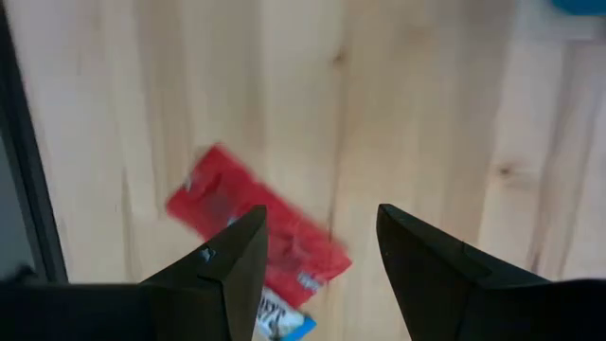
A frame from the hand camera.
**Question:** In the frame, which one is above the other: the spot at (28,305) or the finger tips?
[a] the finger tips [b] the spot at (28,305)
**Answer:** a

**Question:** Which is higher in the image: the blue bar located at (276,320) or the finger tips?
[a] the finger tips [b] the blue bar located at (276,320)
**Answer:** a

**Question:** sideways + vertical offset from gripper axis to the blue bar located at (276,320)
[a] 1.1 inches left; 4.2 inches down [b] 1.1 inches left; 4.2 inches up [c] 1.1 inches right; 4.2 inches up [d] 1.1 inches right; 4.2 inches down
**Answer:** a

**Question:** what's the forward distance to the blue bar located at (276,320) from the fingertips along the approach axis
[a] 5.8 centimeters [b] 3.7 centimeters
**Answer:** a

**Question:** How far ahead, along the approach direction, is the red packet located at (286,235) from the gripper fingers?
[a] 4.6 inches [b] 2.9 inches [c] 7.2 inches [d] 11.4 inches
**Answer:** b

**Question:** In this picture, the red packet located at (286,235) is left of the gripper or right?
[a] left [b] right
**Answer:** a

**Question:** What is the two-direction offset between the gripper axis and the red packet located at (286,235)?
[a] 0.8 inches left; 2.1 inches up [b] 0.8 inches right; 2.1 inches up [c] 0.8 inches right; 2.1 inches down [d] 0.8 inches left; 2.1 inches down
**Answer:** d

